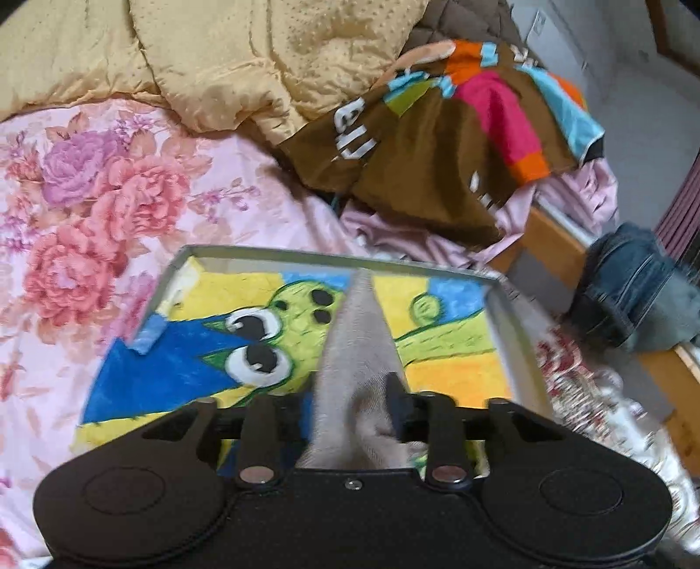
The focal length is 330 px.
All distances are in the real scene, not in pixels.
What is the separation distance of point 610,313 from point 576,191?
0.755 feet

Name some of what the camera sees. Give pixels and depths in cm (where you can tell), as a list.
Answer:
- box (517,314)
- jeans (630,298): 26.4 cm
- grey cloth (357,350)

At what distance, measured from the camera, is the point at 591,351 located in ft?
1.02

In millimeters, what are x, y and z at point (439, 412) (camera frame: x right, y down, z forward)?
(26, 33, 91)

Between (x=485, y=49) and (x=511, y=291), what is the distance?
44.0 centimetres

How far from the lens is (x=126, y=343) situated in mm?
212

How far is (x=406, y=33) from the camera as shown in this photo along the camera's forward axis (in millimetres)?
431

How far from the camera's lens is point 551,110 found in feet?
1.19

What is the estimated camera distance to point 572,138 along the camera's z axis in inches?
14.08

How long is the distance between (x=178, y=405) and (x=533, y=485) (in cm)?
25.0

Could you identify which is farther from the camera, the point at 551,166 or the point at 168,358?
the point at 551,166

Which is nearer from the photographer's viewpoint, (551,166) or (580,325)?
(580,325)

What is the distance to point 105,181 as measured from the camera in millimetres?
306

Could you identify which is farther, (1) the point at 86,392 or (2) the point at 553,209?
(2) the point at 553,209

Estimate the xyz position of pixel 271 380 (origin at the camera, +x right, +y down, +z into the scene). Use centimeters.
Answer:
(-6.9, 6.5, 26.3)

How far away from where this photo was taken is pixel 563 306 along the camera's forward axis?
14.47 inches

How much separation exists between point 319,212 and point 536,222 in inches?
12.18

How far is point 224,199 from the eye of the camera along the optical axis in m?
0.39
